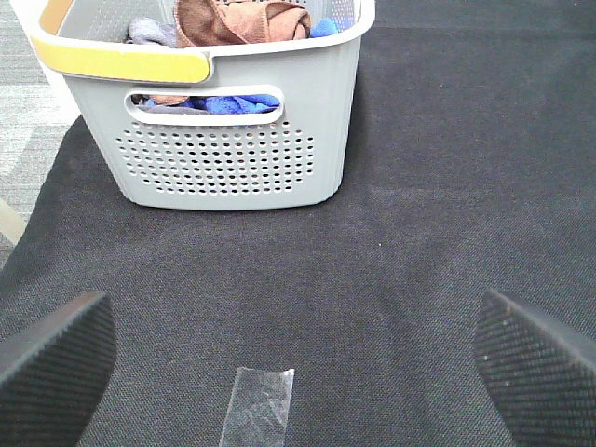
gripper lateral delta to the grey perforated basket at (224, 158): Left 5.9 cm.
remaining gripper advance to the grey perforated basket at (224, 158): 29.5 cm.
